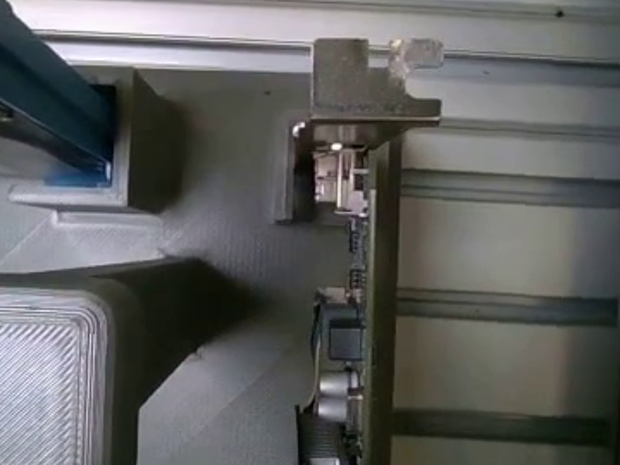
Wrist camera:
Prompt: what is distance of the surface at (446, 216) to the camera
Round it.
Response: 22 cm

Prompt: which is deeper the grey printed block at (2, 395) or the surface at (157, 216)
Response: the surface at (157, 216)

Prompt: how far apart the surface at (484, 150) and the surface at (605, 57)
Round it.
Response: 5 cm

Prompt: The surface at (508, 161) and the surface at (9, 169): which one is nearer to the camera?
Response: the surface at (9, 169)

